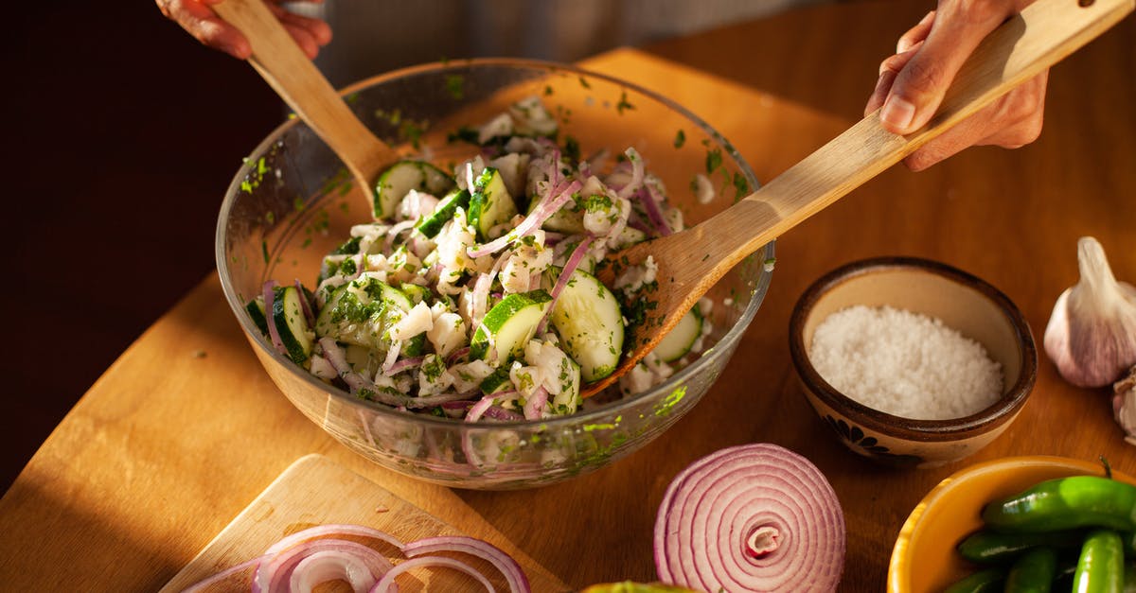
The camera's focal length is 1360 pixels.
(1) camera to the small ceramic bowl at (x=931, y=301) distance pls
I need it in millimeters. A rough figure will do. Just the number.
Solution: 613
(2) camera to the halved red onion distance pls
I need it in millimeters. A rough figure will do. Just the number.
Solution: 529
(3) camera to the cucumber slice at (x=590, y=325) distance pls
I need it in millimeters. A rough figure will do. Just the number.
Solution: 557
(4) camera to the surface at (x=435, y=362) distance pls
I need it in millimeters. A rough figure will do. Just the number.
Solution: 541
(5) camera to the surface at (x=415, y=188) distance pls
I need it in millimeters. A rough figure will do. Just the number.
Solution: 631
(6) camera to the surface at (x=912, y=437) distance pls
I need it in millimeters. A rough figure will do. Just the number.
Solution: 539
